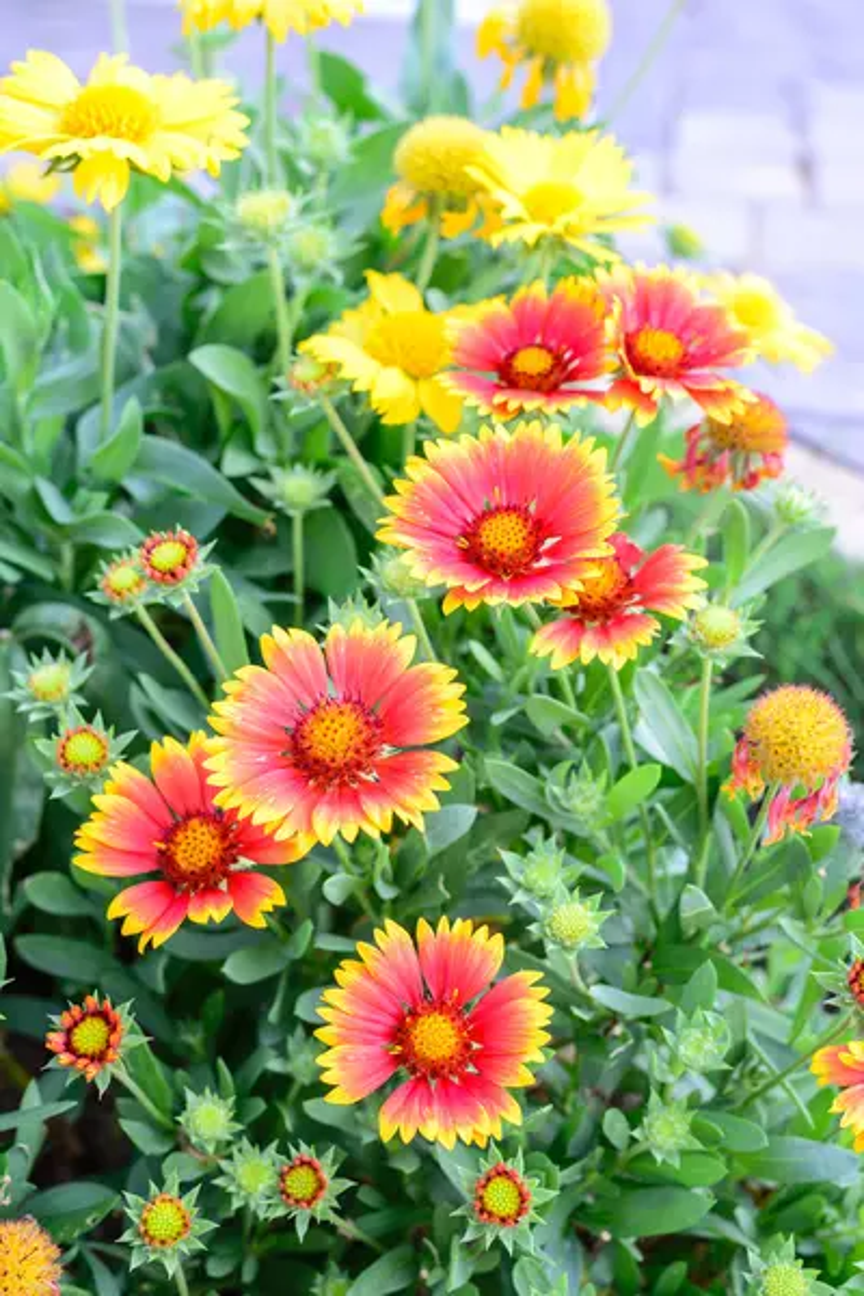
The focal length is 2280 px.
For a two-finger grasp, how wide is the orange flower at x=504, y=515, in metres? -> approx. 0.064 m
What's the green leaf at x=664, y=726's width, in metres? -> approx. 0.015 m
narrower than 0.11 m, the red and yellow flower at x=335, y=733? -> yes
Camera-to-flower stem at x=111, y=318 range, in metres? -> approx. 0.708 m
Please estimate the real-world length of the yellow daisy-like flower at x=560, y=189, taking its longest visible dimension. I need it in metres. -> approx. 0.058 m
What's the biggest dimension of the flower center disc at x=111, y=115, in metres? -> approx. 0.028 m
